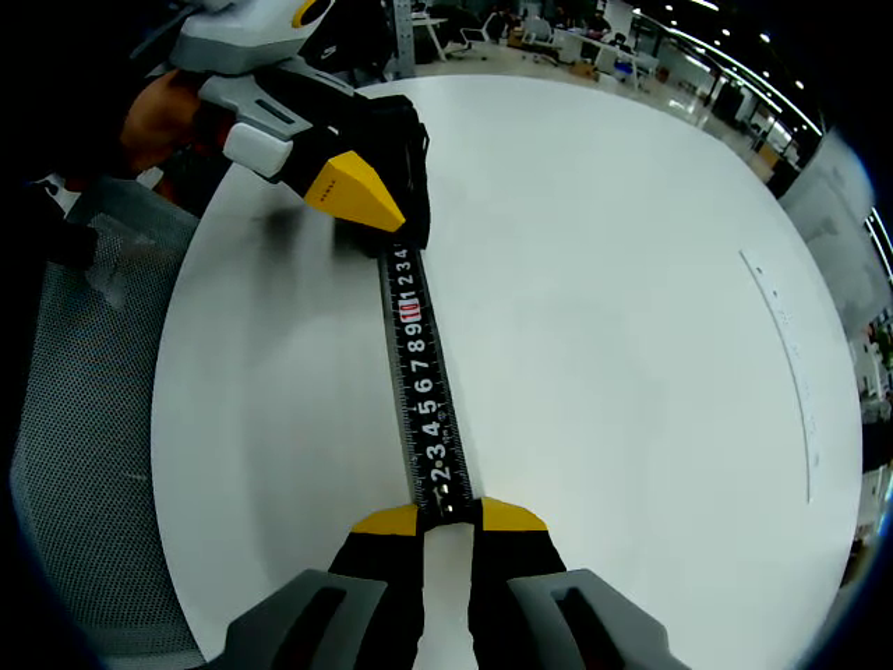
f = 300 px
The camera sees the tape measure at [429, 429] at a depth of 4 in.
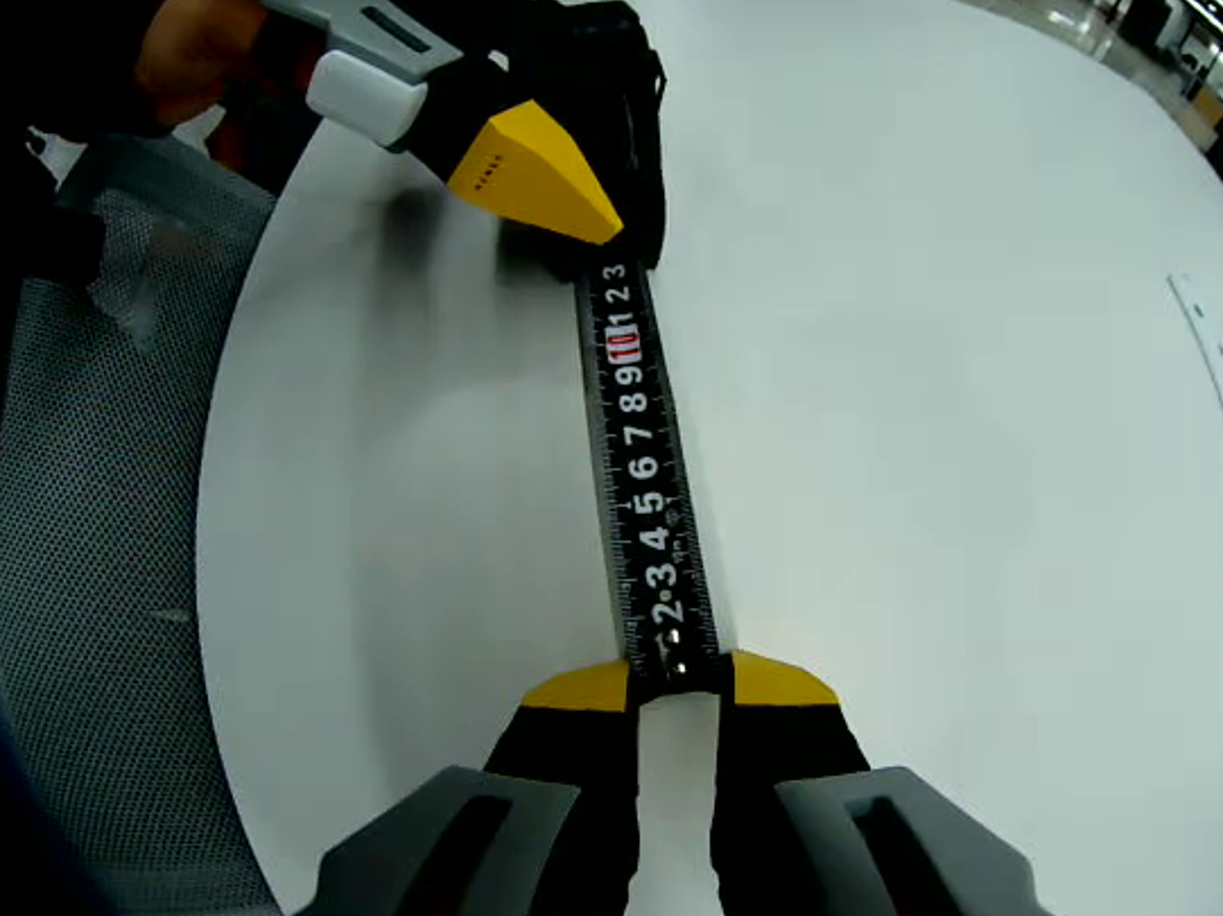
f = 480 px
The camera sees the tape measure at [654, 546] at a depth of 4 in.
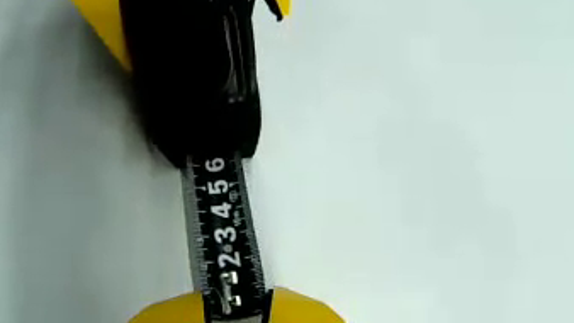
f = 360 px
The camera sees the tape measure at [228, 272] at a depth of 5 in.
